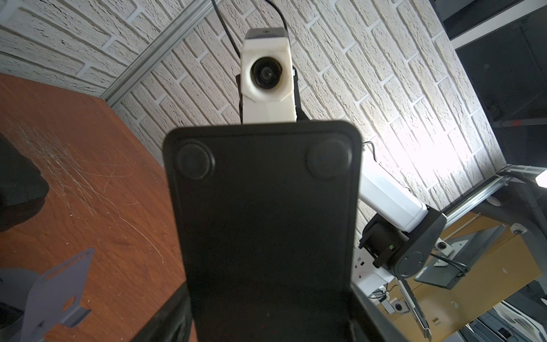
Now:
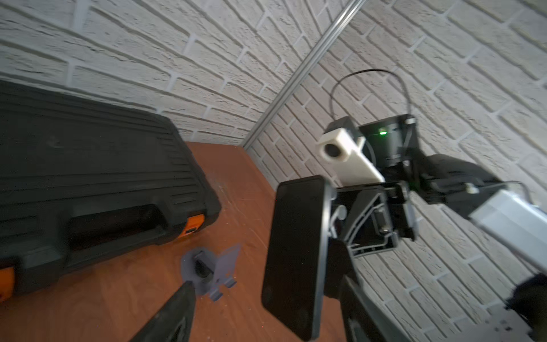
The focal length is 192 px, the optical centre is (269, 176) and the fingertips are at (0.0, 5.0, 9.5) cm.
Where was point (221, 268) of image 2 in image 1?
[45, 301]
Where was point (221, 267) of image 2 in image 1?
[43, 301]
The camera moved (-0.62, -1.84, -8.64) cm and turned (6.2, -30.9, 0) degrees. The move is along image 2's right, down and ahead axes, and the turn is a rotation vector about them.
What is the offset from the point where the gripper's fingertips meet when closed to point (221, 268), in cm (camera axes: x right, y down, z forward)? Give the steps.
Same point in image 1: (45, 301)
Lens distortion: small
Corrected for the turn = (45, 301) rotated by (-6.2, 30.9, 0) degrees = (199, 285)
Shift in x = 199 - 221 = -22 px
Pixels from centre = 199 - 269 = -70 px
Depth = (focal length * move right - pixels from centre * move ahead) / shift = (192 * (-0.62) - (-70) * (-8.64)) / (-22) = (-119.04 - 604.8) / (-22) = -723.84 / (-22) = 32.9 cm
Right of the camera: about -8.1 cm
Down from the camera: about 14.7 cm
From the fingertips = (right, down, depth) - fingertips = (-8.1, 14.7, 32.9) - (0.0, 5.0, 9.5) = (-8.1, 9.7, 23.4) cm
Between the fingers? no
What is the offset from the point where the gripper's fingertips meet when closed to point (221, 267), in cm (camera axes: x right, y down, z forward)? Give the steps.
Same point in image 1: (43, 301)
Lens distortion: small
Corrected for the turn = (43, 301) rotated by (-6.2, 30.9, 0) degrees = (198, 284)
Shift in x = 198 - 221 = -23 px
Pixels from centre = 198 - 269 = -71 px
Depth = (focal length * move right - pixels from centre * move ahead) / shift = (192 * (-0.62) - (-71) * (-8.64)) / (-23) = (-119.04 - 613.44) / (-23) = -732.48 / (-23) = 31.8 cm
Right of the camera: about -8.0 cm
Down from the camera: about 14.1 cm
From the fingertips = (right, down, depth) - fingertips = (-8.0, 14.1, 31.8) - (0.0, 5.0, 9.5) = (-8.0, 9.1, 22.3) cm
Between the fingers? no
